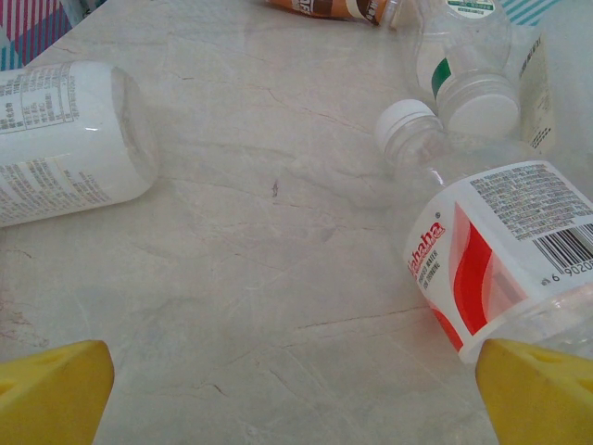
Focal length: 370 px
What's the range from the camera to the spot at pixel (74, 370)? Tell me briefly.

The spot at pixel (74, 370) appears at a camera distance of 78 mm.

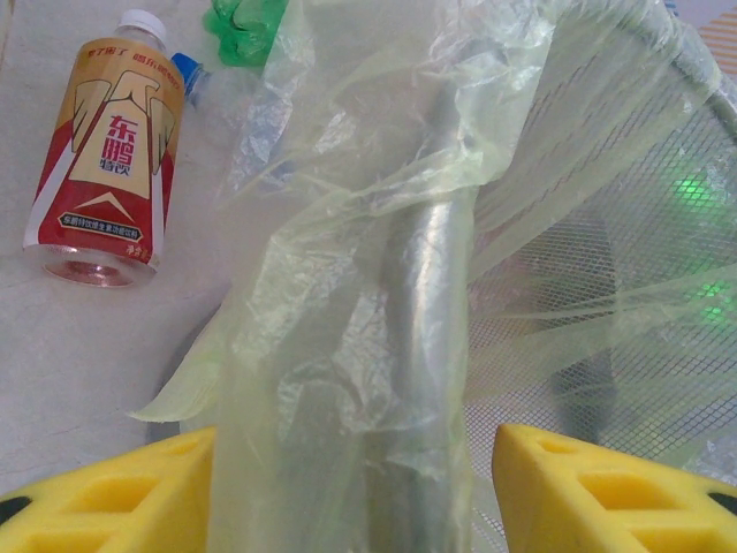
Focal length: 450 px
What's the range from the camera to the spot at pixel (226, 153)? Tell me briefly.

The spot at pixel (226, 153) appears at a camera distance of 361 mm.

